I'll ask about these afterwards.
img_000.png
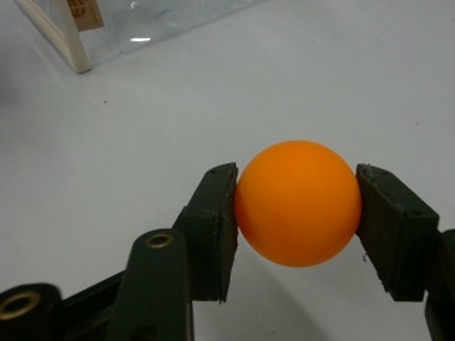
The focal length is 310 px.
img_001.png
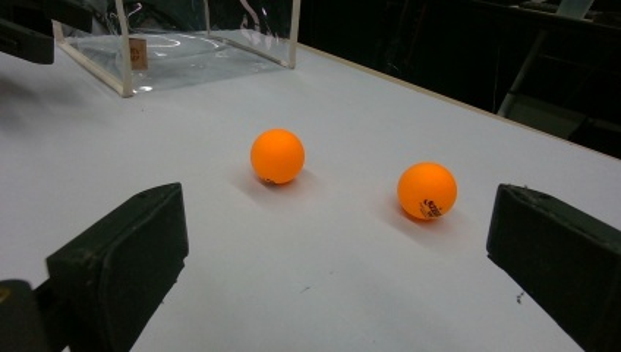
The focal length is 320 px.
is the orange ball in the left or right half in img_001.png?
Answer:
Right.
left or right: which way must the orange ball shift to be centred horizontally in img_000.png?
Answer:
Left.
